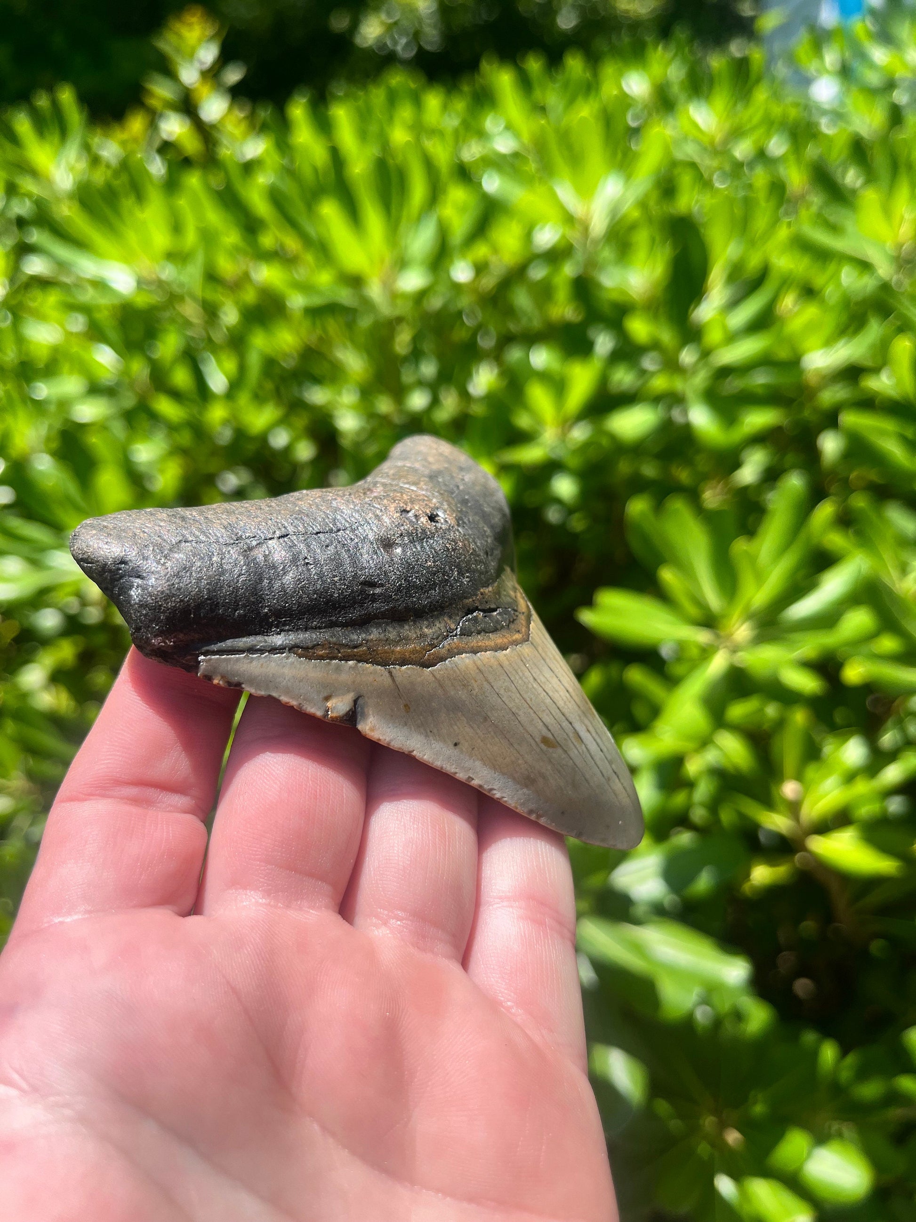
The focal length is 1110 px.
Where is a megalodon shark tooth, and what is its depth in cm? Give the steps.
Position in the image: (379, 627)
Edge pixels: (91, 520), (628, 773)
Size in pixels = sqrt((628 - 91)^2 + (773 - 520)^2) = 594 px
True size: about 9.2 cm
Depth = focal length * true size / size in pixels = 1110 * 9.2 / 594 = 17.2 cm
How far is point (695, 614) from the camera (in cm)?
19.4
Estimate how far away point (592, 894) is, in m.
0.209
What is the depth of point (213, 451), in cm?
24.0
